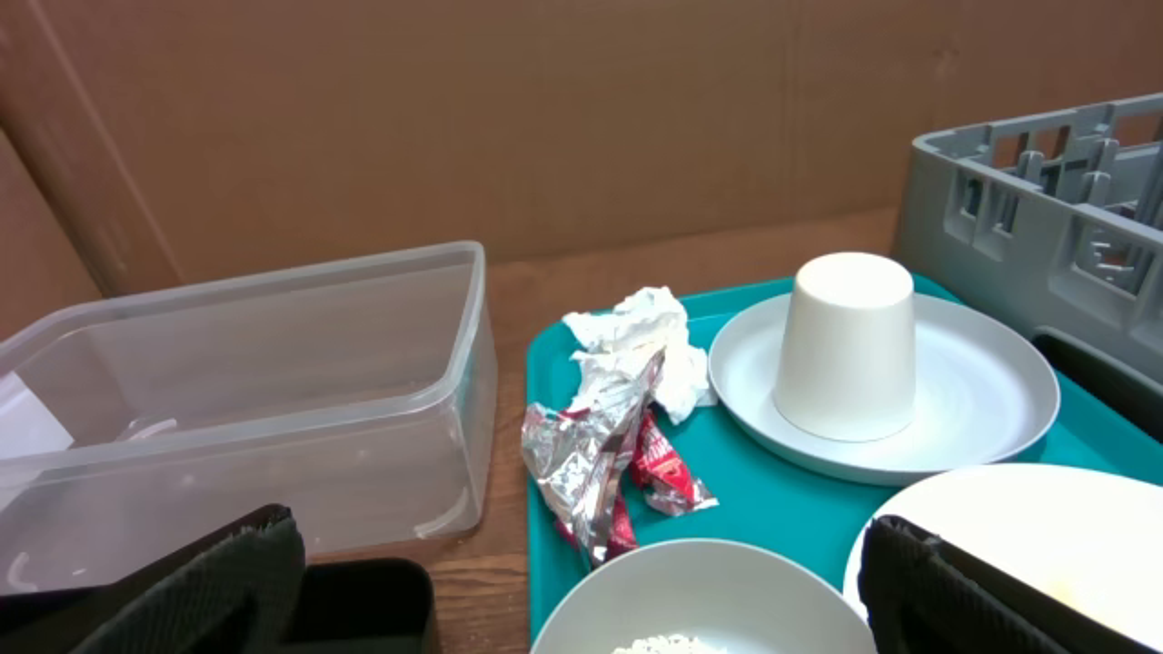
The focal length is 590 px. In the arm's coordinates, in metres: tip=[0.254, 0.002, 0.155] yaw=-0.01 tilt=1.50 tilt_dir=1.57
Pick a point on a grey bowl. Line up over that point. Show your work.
Grey bowl: pixel (691, 600)
Going straight down, the gripper lands: below the image
Offset right in the image: about 0.025 m
Offset up in the image: about 0.080 m
Image right, in the arm's axes = (cos(yaw), sin(yaw)) = (cos(-0.01), sin(-0.01)) = (1.000, -0.010)
Image up, in the arm's axes = (-sin(yaw), cos(yaw)) = (0.010, 1.000)
Move = offset right * image right + offset up * image up = 0.025 * (1.000, -0.010) + 0.080 * (0.010, 1.000) = (0.026, 0.080) m
New position = tip + move = (0.254, 0.002) + (0.026, 0.080) = (0.280, 0.082) m
Distance to move = sqrt(0.026^2 + 0.080^2) = 0.084 m
Lined up to begin with (within 0.02 m)? 0.084 >= 0.02, so no
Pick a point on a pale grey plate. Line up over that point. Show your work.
Pale grey plate: pixel (991, 393)
Going straight down, the gripper lands: below the image
Offset right in the image: about 0.217 m
Offset up in the image: about 0.210 m
Image right, in the arm's axes = (cos(yaw), sin(yaw)) = (cos(-0.01), sin(-0.01)) = (1.000, -0.010)
Image up, in the arm's axes = (-sin(yaw), cos(yaw)) = (0.010, 1.000)
Move = offset right * image right + offset up * image up = 0.217 * (1.000, -0.010) + 0.210 * (0.010, 1.000) = (0.219, 0.208) m
New position = tip + move = (0.254, 0.002) + (0.219, 0.208) = (0.473, 0.210) m
Distance to move = sqrt(0.219^2 + 0.208^2) = 0.302 m
Lined up to begin with (within 0.02 m)? 0.302 >= 0.02, so no
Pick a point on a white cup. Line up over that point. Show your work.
White cup: pixel (842, 346)
Going straight down, the gripper lands: below the image
Offset right in the image: about 0.119 m
Offset up in the image: about 0.188 m
Image right, in the arm's axes = (cos(yaw), sin(yaw)) = (cos(-0.01), sin(-0.01)) = (1.000, -0.010)
Image up, in the arm's axes = (-sin(yaw), cos(yaw)) = (0.010, 1.000)
Move = offset right * image right + offset up * image up = 0.119 * (1.000, -0.010) + 0.188 * (0.010, 1.000) = (0.121, 0.187) m
New position = tip + move = (0.254, 0.002) + (0.121, 0.187) = (0.375, 0.189) m
Distance to move = sqrt(0.121^2 + 0.187^2) = 0.223 m
Lined up to begin with (within 0.02 m)? 0.223 >= 0.02, so no
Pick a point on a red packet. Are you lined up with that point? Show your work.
Red packet: pixel (664, 476)
Going straight down, the gripper lands: below the image
Offset right in the image: about 0.022 m
Offset up in the image: about 0.158 m
Image right, in the arm's axes = (cos(yaw), sin(yaw)) = (cos(-0.01), sin(-0.01)) = (1.000, -0.010)
Image up, in the arm's axes = (-sin(yaw), cos(yaw)) = (0.010, 1.000)
Move = offset right * image right + offset up * image up = 0.022 * (1.000, -0.010) + 0.158 * (0.010, 1.000) = (0.024, 0.158) m
New position = tip + move = (0.254, 0.002) + (0.024, 0.158) = (0.278, 0.160) m
Distance to move = sqrt(0.024^2 + 0.158^2) = 0.160 m
Lined up (within 0.02 m)? 0.160 >= 0.02, so no
